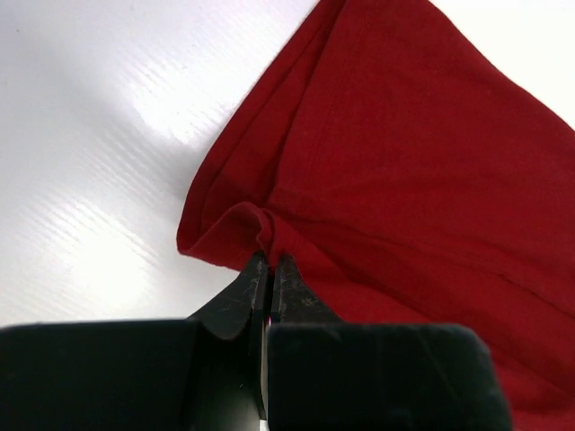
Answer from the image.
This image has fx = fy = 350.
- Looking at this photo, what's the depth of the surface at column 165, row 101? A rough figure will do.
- It's 21 cm away.
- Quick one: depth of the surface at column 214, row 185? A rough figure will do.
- 22 cm or so.
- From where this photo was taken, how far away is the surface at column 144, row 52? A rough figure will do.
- 20 cm.
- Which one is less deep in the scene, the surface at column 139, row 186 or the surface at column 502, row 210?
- That's the surface at column 139, row 186.
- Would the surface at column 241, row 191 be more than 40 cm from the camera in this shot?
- no
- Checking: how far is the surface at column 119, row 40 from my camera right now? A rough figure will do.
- The surface at column 119, row 40 sits about 19 cm away.
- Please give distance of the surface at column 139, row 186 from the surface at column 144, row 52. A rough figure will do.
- Just about 8 cm.
